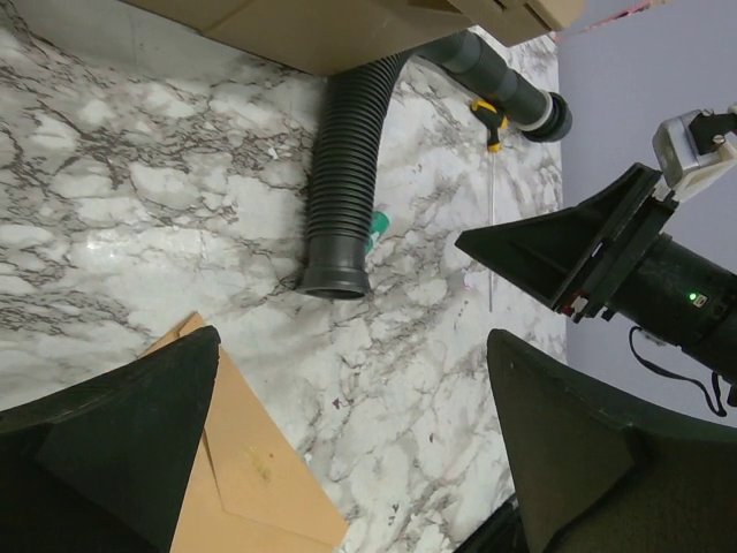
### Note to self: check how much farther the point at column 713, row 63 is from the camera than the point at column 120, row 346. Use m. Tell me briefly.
Around 0.453 m, I think.

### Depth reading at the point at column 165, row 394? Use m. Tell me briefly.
It's roughly 0.110 m from the lens.

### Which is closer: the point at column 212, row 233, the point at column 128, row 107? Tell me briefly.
The point at column 128, row 107 is closer to the camera.

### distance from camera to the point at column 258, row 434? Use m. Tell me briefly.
That's 0.301 m.

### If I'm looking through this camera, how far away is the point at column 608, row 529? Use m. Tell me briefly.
About 0.076 m from the camera.

